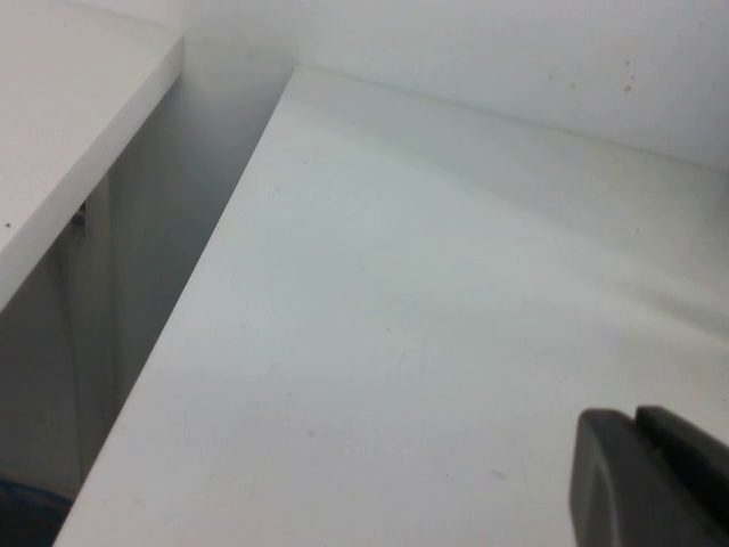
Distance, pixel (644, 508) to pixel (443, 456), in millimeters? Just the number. 226
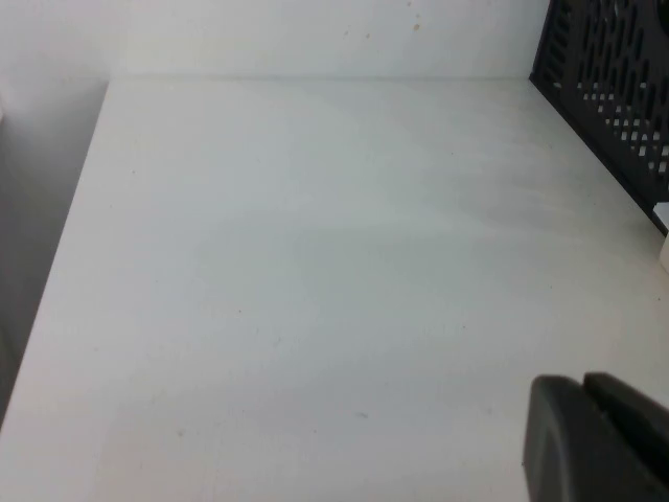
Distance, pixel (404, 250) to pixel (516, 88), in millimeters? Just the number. 280
